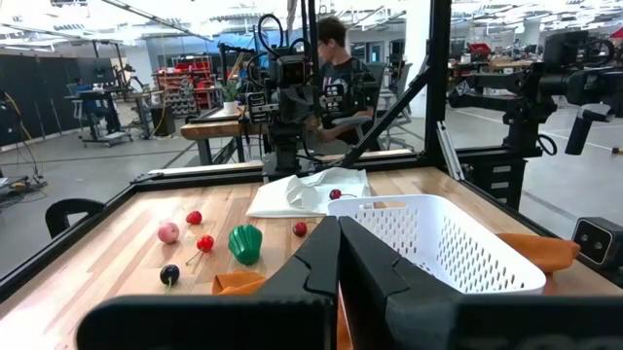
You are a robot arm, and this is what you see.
Prompt: Tapping the white basket at pixel (426,228) on its left edge sends it which way, toward the centre or away from the centre of the image? Format: JSON
Response: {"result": "away from the centre"}

Prompt: Going to the green pepper at pixel (245,234) and then back again, does the gripper move leftward first, in the camera's view? Format: JSON
Response: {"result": "yes"}

